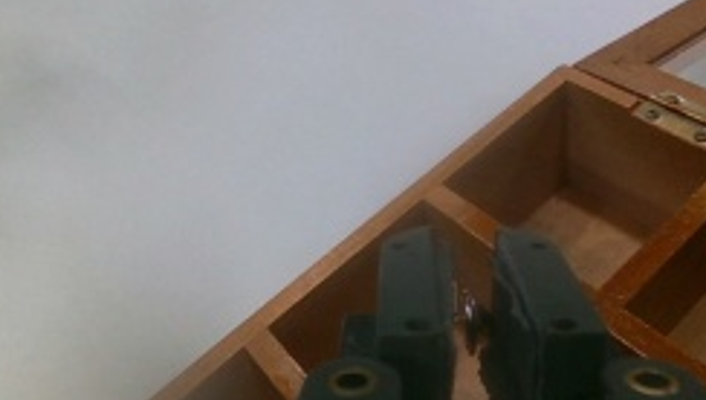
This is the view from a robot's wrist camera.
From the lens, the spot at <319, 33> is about 13.6 in away.
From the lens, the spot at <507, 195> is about 8.2 in away.
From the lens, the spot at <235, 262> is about 10.1 in away.
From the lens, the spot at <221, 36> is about 14.6 in away.
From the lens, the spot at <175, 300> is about 9.9 in away.
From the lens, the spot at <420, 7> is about 13.0 in away.
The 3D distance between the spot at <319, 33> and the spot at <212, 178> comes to 4.1 in.
